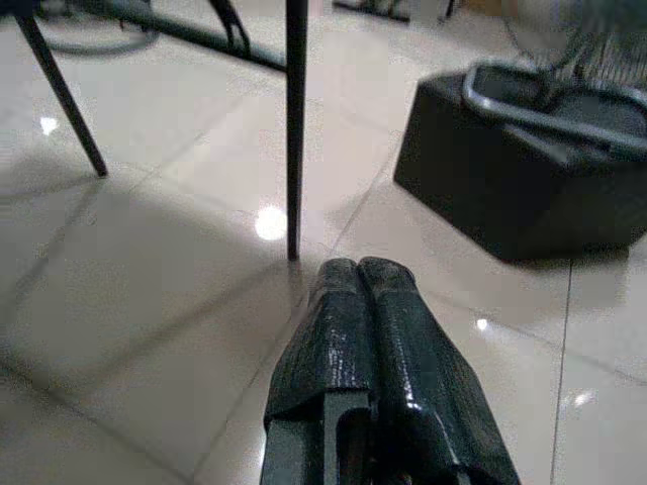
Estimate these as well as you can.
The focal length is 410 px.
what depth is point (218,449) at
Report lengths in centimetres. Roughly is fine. Maybe 70 centimetres.
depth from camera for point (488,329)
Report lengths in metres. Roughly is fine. 0.89 metres, roughly.
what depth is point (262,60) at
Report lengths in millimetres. It's roughly 612 millimetres from the lens.
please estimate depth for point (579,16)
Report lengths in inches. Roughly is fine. Point (579,16) sits about 29 inches away.
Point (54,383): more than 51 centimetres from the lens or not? yep
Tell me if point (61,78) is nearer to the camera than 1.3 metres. yep
